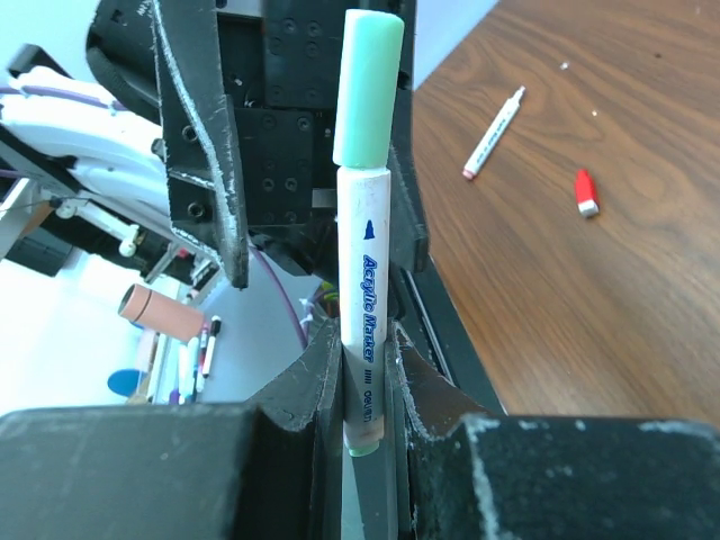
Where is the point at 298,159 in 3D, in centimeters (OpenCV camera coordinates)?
(-3.1, -5.1, 19.3)

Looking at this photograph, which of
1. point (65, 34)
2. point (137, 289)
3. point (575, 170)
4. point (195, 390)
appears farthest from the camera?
point (137, 289)

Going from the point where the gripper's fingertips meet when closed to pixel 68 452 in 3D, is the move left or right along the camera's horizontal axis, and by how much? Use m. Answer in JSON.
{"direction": "left", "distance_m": 0.021}

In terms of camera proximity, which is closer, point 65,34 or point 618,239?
point 618,239

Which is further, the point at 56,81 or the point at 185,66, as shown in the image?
the point at 56,81

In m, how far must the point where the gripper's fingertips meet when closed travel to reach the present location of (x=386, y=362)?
0.041

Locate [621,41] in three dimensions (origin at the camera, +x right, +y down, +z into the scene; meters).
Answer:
(0.229, -0.214, 0.396)

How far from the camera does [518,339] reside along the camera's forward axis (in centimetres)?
33.5

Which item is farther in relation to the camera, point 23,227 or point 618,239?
point 23,227

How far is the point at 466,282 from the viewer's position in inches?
15.79

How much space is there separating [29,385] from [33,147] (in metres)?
2.153

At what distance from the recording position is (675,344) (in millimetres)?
256

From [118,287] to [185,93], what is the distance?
2.861m

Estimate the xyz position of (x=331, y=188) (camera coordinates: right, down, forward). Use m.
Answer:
(-0.018, -0.042, 0.212)

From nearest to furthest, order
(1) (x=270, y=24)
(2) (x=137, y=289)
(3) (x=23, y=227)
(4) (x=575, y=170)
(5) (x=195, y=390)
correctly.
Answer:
(1) (x=270, y=24) → (4) (x=575, y=170) → (5) (x=195, y=390) → (2) (x=137, y=289) → (3) (x=23, y=227)

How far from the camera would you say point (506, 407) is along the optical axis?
0.317 metres

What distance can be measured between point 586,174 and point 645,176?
41mm

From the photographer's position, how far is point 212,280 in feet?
2.919

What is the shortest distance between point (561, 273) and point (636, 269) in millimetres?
52

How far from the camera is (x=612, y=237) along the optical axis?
1.035ft

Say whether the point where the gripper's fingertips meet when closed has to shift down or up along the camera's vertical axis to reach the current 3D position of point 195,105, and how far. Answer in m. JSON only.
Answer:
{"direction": "up", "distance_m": 0.072}

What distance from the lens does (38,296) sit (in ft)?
7.547

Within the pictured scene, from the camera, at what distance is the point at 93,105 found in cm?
35.6

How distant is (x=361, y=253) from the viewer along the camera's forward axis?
105mm

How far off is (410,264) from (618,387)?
201 mm

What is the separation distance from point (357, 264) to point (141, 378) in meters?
2.376

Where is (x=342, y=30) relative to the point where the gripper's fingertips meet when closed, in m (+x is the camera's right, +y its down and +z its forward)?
(-0.010, -0.119, 0.032)
